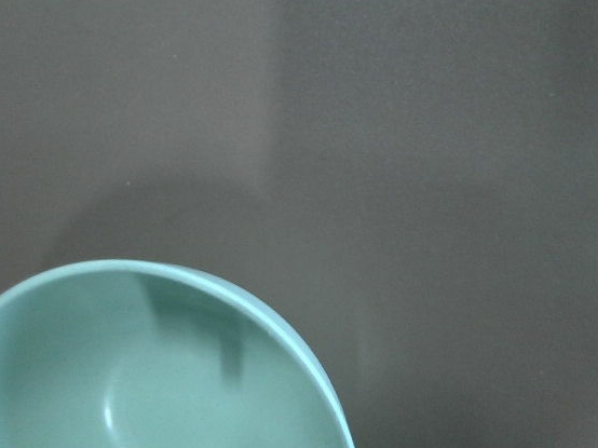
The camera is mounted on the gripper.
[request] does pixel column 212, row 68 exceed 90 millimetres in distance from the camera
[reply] Yep.
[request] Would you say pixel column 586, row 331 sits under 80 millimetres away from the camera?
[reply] Nope.
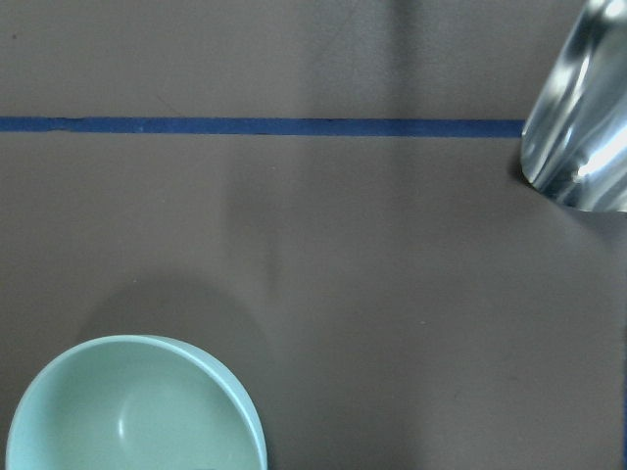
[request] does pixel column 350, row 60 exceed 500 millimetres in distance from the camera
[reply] Nope.
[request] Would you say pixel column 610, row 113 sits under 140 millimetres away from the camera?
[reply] Nope.
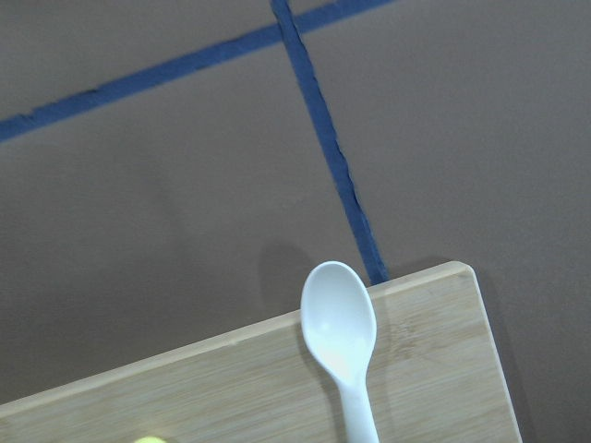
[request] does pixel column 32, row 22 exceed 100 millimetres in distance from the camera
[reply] Yep.
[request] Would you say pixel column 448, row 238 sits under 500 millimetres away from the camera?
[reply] Yep.
